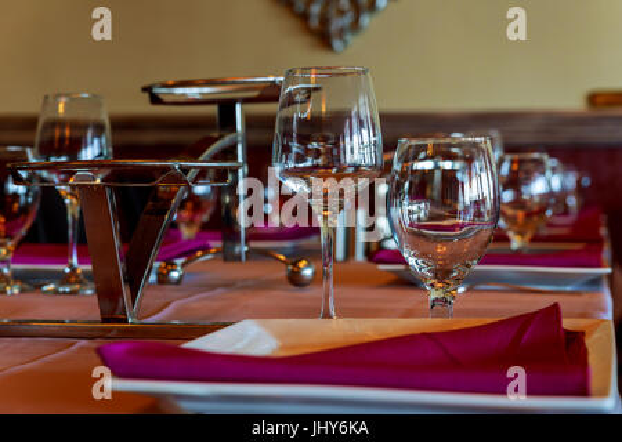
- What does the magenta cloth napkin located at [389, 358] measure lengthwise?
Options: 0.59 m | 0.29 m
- 0.29 m
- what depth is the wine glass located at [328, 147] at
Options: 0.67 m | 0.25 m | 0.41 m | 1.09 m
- 1.09 m
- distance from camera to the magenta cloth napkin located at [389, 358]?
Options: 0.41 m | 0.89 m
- 0.89 m
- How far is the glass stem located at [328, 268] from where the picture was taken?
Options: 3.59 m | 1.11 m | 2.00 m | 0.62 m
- 1.11 m
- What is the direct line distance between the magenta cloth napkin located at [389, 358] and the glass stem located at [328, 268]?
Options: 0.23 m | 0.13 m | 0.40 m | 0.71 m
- 0.23 m
